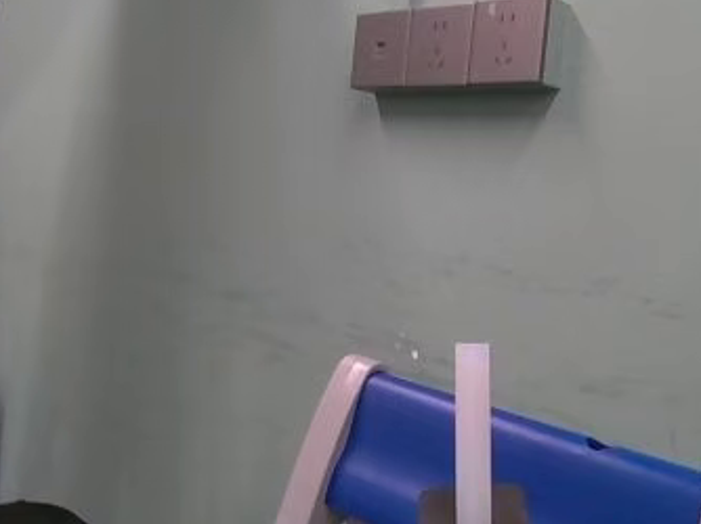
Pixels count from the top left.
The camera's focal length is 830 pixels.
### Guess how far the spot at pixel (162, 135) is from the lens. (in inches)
52.4 inches, roughly.

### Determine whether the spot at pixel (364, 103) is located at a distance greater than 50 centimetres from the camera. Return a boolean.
True

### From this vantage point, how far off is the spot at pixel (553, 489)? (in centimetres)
It's about 34.0 centimetres away.

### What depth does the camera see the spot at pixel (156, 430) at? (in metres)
That's 1.300 metres.

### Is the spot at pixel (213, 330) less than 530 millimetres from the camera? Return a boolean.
False

